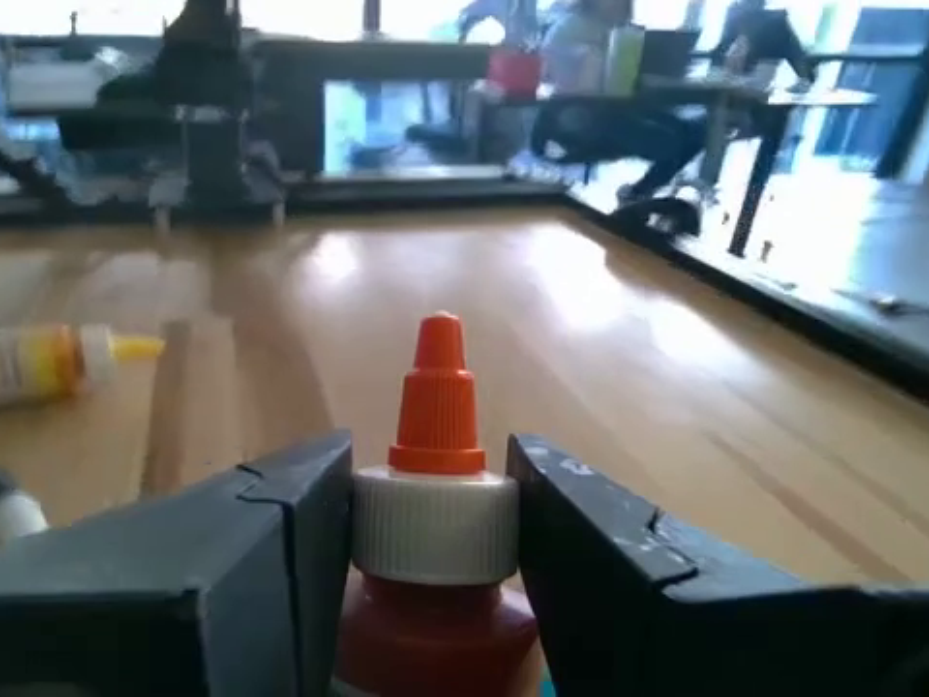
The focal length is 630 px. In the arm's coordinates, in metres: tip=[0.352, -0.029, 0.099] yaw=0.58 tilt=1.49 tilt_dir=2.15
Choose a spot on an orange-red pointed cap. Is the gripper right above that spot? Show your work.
Orange-red pointed cap: pixel (438, 415)
Going straight down, the gripper lands at: (439, 457)
Error right in the picture ≈ -0.002 m
Error up in the picture ≈ -0.006 m, after correcting for the viewing angle (in raw pixels, the point is above the landing spot)
Picture right, in the arm's axes = (cos(yaw), sin(yaw)) = (cos(0.58), sin(0.58)) = (0.836, 0.548)
Picture up, in the arm's axes = (-sin(yaw), cos(yaw)) = (-0.548, 0.836)
Move = error right * picture right + error up * picture up = -0.002 * (0.836, 0.548) + (-0.006) * (-0.548, 0.836) = (0.002, -0.006) m
Goal = tip + move = (0.352, -0.029) + (0.002, -0.006) = (0.354, -0.035) m
Distance to move = sqrt(0.002^2 + (-0.006)^2) = 0.006 m
Lined up (within 0.02 m)? 0.006 < 0.02, so yes
